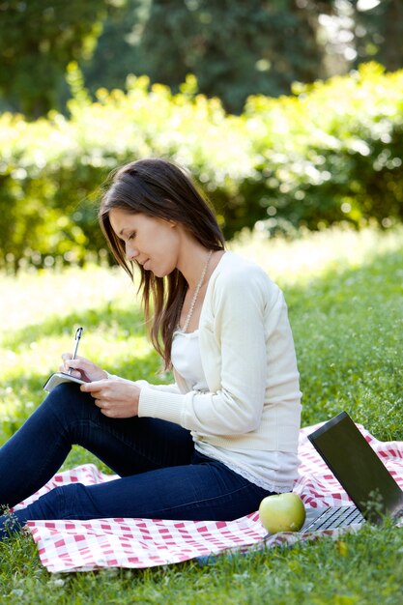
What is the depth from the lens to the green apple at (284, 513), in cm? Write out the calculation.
Edge pixels: (258, 513), (305, 513)
True span across the view ≈ 15.5 cm
Apparent span = 305 − 258 = 47 px
Focal length ≈ 1570 px
Depth = focal length × true span ÷ apparent span = 1570 × 15.5 ÷ 47 = 517.8 cm
